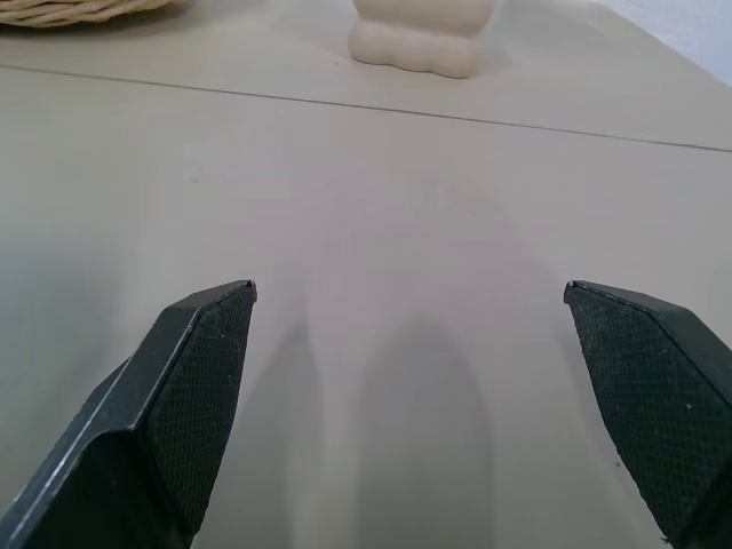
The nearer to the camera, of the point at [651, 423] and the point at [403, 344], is the point at [651, 423].
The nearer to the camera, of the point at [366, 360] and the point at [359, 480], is the point at [359, 480].
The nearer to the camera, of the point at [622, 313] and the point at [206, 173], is the point at [622, 313].
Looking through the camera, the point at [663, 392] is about 6.9 centimeters away.
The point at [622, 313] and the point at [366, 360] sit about 6.5 centimeters from each other.
